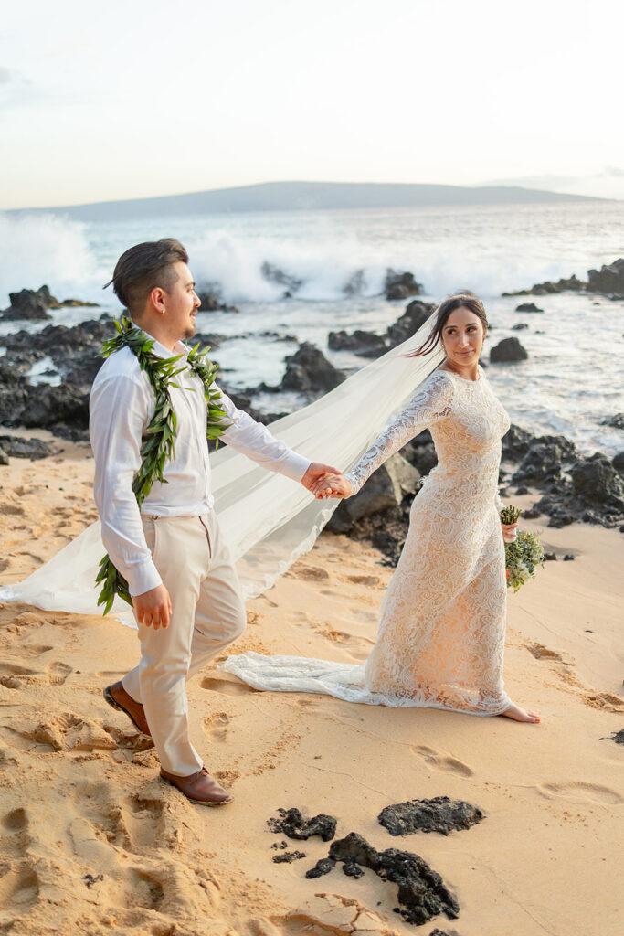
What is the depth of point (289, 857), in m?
3.006
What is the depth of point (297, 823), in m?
3.211
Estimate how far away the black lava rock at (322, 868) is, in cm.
293.2
